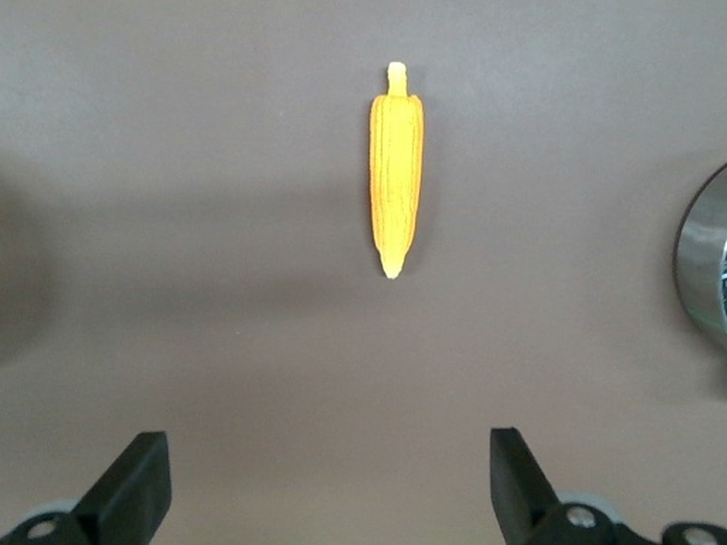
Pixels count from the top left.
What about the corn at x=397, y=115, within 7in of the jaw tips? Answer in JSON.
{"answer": false}
